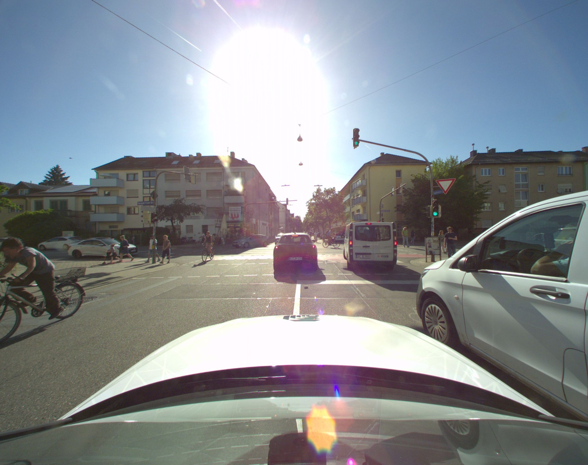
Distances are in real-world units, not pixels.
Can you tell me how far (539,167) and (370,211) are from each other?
27.6 meters

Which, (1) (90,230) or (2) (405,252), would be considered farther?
(1) (90,230)

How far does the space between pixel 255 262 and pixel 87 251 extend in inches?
550

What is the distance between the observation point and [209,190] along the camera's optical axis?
118 feet

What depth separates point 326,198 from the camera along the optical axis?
4613cm

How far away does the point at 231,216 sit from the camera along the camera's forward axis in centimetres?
3320

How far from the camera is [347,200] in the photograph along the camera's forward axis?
52.8 m

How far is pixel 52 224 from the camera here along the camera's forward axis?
2994 cm

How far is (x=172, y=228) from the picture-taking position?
36.1 meters

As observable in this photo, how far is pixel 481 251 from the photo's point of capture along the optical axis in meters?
2.35

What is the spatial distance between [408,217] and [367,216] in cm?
665

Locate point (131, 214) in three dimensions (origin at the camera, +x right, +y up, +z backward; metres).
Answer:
(-27.35, 2.77, -36.14)

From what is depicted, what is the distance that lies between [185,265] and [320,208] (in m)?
34.1

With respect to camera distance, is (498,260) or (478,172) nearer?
(498,260)

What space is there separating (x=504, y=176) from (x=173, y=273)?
46963 millimetres

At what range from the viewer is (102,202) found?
3468 cm

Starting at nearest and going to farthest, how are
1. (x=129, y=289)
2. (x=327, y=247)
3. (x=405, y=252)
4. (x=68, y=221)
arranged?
(x=129, y=289)
(x=405, y=252)
(x=327, y=247)
(x=68, y=221)

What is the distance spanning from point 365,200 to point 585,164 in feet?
113

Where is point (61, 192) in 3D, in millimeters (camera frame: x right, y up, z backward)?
(-40697, 6611, -37796)

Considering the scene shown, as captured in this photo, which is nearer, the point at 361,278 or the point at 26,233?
the point at 361,278

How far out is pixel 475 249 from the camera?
2.38 meters

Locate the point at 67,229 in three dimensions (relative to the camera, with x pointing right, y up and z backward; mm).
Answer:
(-33250, 287, -31778)

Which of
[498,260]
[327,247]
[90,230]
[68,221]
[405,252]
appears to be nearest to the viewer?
[498,260]
